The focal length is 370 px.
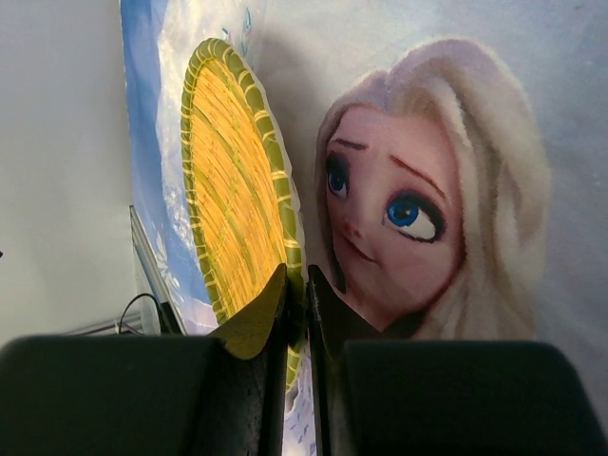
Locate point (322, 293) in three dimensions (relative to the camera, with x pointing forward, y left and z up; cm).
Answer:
(11.1, -0.5, -1.9)

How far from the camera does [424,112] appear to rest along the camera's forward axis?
107 millimetres

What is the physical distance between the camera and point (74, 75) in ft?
1.598

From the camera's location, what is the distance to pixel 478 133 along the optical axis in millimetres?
95

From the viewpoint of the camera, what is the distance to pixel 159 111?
0.349m

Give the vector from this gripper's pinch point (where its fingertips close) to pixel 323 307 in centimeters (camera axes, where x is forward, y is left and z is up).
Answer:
(-5.1, -0.8, -0.3)

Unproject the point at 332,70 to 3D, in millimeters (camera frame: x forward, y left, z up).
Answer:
(134, -10, 57)

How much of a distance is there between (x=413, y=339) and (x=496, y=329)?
3.2cm

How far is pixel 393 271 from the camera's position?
0.126 metres

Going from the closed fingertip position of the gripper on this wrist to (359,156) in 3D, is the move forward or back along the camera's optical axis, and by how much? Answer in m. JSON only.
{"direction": "back", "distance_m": 0.020}

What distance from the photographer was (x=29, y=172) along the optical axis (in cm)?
53.0

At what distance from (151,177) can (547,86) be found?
1.409 feet

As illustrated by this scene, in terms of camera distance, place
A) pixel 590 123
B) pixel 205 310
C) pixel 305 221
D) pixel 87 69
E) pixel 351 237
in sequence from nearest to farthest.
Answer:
1. pixel 590 123
2. pixel 351 237
3. pixel 305 221
4. pixel 205 310
5. pixel 87 69

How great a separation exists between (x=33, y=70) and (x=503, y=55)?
0.561m

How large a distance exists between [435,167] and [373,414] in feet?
0.286

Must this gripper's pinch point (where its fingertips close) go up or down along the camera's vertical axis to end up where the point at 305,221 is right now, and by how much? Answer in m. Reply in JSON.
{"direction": "up", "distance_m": 0.021}

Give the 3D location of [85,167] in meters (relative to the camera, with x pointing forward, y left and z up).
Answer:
(0.567, 0.338, 0.092)

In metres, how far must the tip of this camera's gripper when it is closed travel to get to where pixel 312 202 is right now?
0.032

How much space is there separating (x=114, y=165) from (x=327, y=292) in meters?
0.582

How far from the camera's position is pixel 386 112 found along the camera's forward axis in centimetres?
11.7

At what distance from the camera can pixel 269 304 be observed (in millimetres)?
101

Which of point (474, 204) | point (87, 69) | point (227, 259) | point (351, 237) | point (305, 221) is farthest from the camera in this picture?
point (87, 69)

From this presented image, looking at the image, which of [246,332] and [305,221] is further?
[305,221]

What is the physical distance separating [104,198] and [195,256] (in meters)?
0.358

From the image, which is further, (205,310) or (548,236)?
(205,310)

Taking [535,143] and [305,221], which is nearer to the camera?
[535,143]

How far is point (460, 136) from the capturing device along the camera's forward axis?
9.9cm
